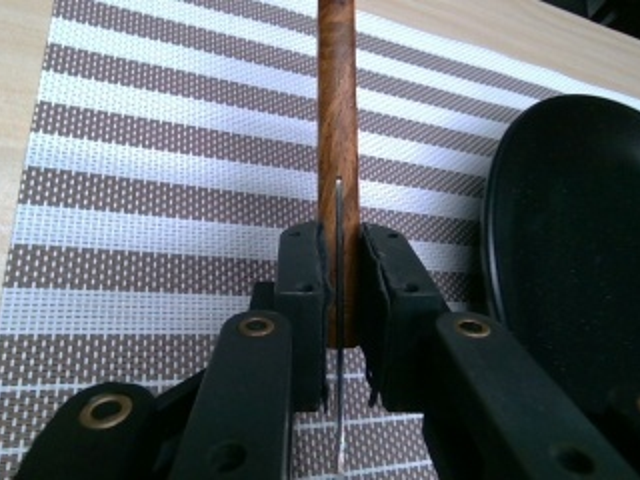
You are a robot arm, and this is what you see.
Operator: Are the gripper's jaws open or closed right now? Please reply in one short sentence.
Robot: The jaws are closed around a brown wooden piece.
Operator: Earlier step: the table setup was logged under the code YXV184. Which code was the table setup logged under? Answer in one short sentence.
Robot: The table setup was logged under the code YXV184.
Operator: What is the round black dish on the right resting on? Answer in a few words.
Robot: A striped woven mat
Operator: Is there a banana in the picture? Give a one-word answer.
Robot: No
Operator: From the camera, how far is the spot at (337, 151)?
Robot: About 10.0 centimeters
